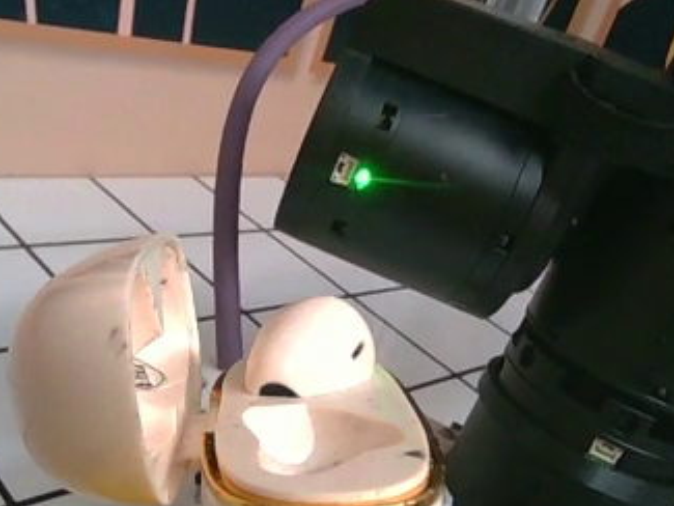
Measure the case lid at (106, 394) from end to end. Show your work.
Physical size ≈ 2.3 cm
Endpoints: (95, 257), (116, 500)
Size in pixels = √((116 - 95)² + (500 - 257)²) = 244 px
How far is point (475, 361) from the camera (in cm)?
55.2
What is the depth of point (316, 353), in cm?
8.9
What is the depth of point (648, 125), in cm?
16.8
